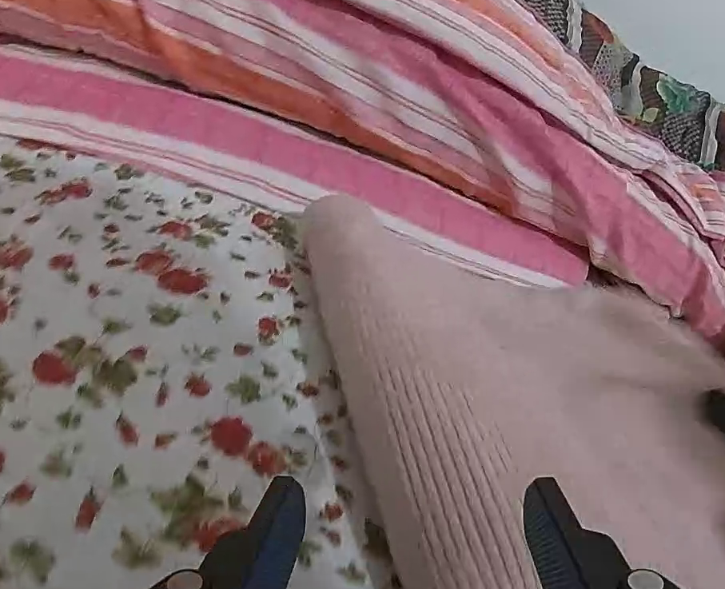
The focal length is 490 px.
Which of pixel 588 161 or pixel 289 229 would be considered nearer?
pixel 289 229

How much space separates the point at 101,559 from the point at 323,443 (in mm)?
100

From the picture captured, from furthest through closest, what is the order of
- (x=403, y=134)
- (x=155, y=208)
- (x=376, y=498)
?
(x=403, y=134) → (x=155, y=208) → (x=376, y=498)

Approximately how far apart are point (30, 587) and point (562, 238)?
0.516 metres

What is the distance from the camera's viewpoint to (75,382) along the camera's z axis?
0.169 meters

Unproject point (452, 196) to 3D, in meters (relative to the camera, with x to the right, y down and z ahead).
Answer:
(0.079, -0.089, 0.424)

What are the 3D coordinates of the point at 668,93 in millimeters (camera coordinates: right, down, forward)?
(396, -286, 521)

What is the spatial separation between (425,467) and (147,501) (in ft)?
0.332

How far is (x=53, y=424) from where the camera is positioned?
15.1 cm

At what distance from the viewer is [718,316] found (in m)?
0.545

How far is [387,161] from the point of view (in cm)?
40.0

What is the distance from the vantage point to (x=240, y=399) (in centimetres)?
19.4

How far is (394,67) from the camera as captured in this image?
0.346 meters

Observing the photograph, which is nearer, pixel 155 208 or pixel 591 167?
pixel 155 208

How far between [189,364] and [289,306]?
0.070 metres

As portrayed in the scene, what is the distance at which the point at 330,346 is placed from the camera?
0.240 m

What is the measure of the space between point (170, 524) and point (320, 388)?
0.093 meters

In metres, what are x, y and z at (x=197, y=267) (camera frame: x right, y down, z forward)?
(-0.089, -0.016, 0.253)

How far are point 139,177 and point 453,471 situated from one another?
0.865ft

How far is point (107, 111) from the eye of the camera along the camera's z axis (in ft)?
1.029

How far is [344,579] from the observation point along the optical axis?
14.6 cm

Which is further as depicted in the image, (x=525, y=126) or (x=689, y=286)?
(x=689, y=286)

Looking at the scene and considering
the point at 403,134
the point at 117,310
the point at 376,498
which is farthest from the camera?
the point at 403,134
